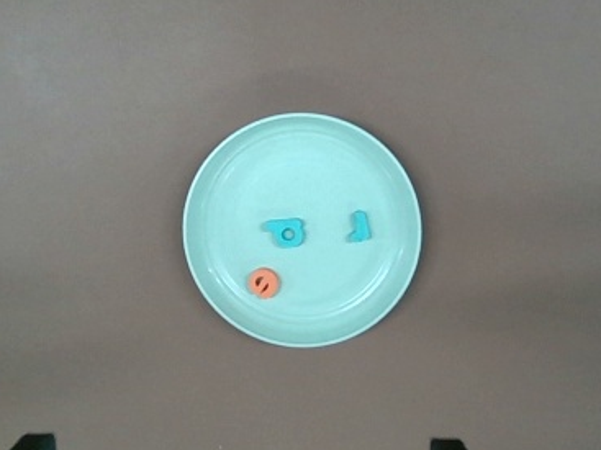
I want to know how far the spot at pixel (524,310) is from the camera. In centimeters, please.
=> 55.4 cm.
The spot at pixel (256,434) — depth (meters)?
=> 0.593 m.
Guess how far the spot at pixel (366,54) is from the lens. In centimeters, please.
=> 52.3 cm.
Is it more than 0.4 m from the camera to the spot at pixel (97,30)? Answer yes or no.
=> Yes.
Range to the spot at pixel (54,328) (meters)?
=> 0.585 m.
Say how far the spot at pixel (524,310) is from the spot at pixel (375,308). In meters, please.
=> 0.131 m.
